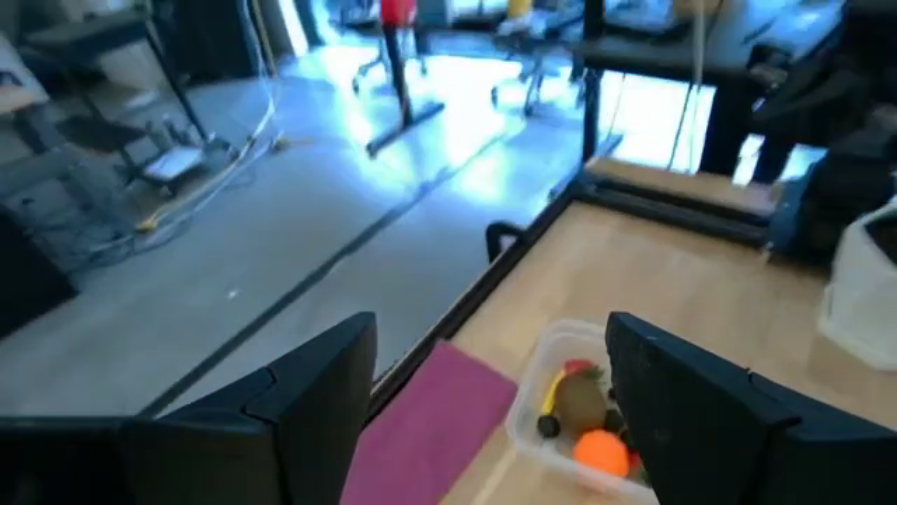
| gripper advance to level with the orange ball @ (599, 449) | 249 millimetres |
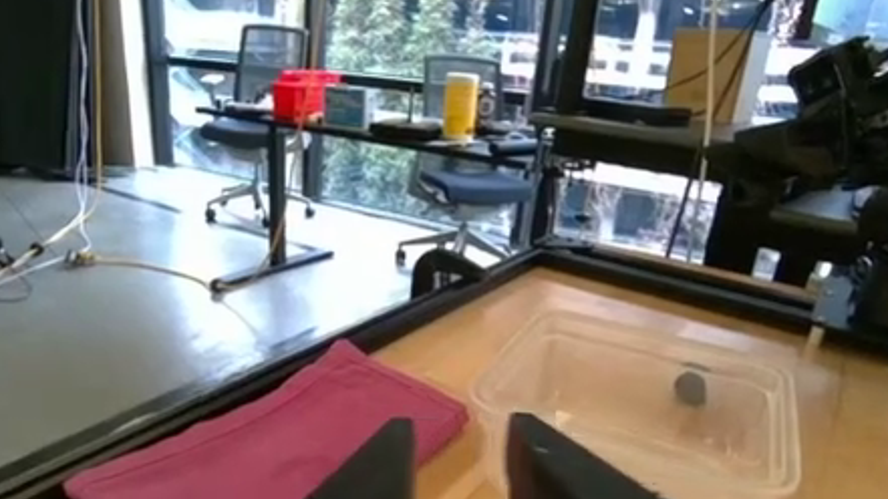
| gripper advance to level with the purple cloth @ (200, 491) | 200 millimetres |
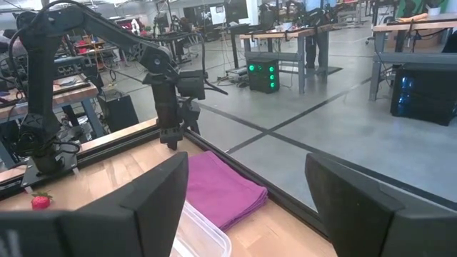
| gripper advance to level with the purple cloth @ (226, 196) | 274 millimetres |
